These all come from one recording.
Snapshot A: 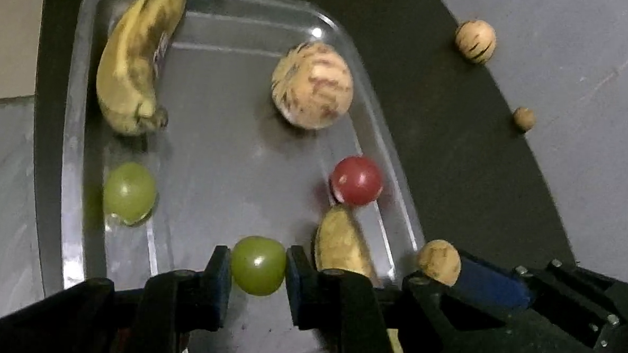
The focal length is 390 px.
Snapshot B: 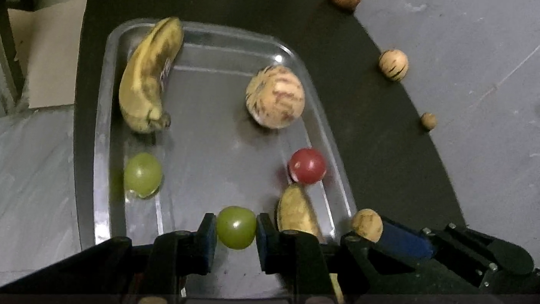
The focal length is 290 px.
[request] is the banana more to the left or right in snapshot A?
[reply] Left.
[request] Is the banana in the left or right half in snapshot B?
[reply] Left.
